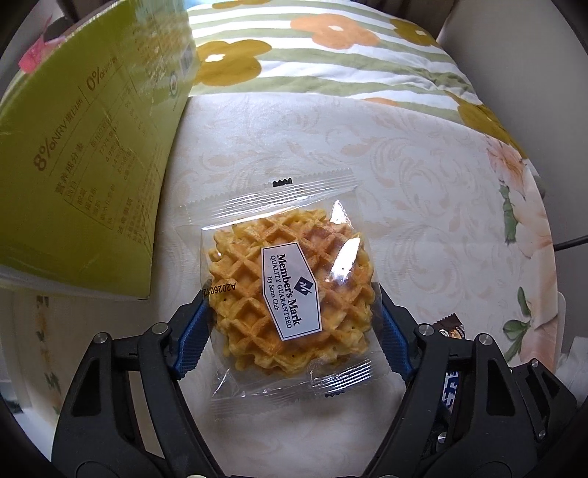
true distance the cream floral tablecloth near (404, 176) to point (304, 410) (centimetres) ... 18.9
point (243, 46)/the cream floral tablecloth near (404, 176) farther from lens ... point (243, 46)
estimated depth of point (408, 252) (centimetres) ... 14.8
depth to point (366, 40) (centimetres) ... 56.3
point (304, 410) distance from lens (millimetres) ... 108
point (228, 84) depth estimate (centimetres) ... 45.2
